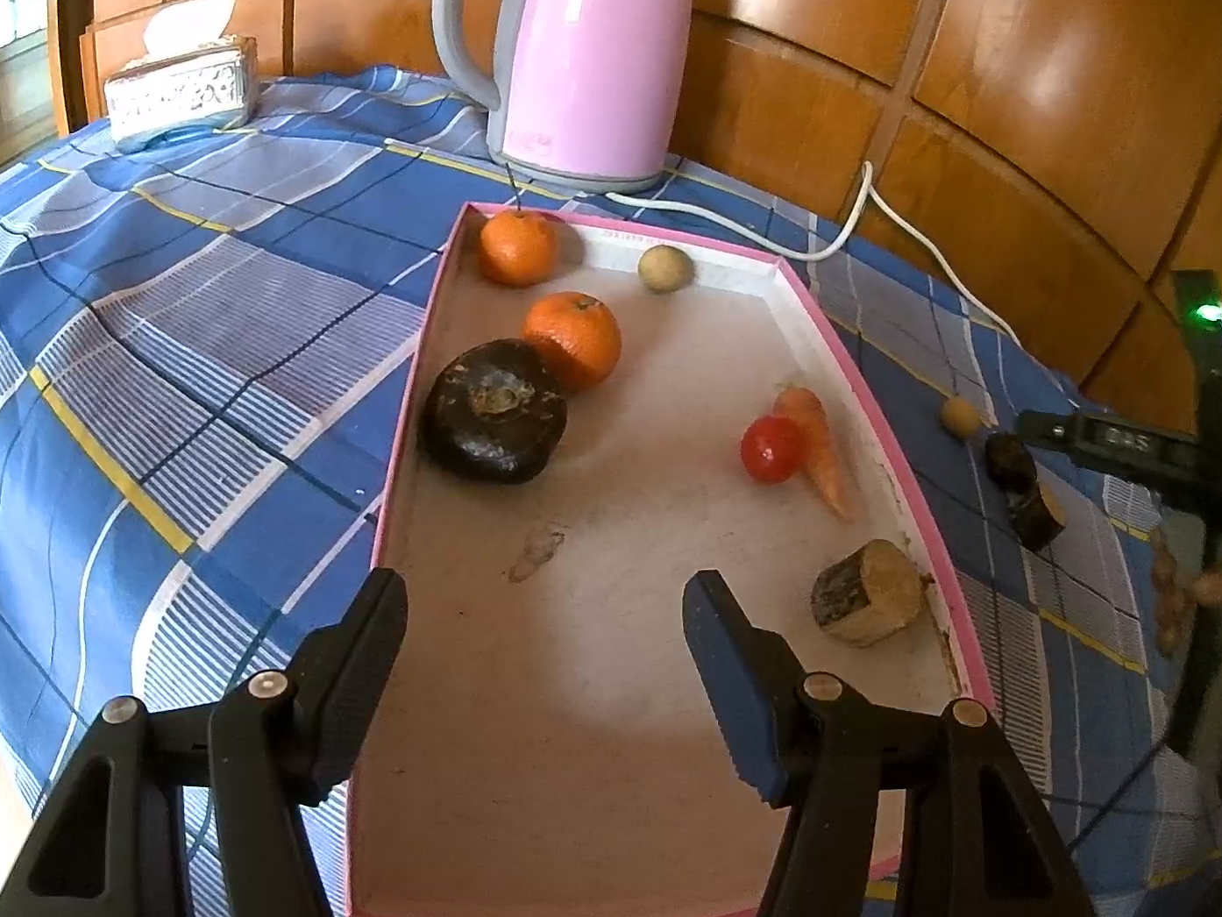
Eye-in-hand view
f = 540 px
Would the NumPy slice img[:, img.shape[1] // 2:] include the silver tissue box at <208, 87>?
Answer: No
The red tomato at <773, 443> is smaller than the dark round fruit at <495, 407> in real life: false or true?
Answer: True
Which would be harder to squeeze onto a nearly full shelf, the dark round fruit at <495, 407> or the red tomato at <773, 443>?
Answer: The dark round fruit
A scanner reads this picture one horizontal line at a time, beginning with the top line. Which of the pink kettle or the dark round fruit at <495, 407> does it reach first?
Answer: The pink kettle
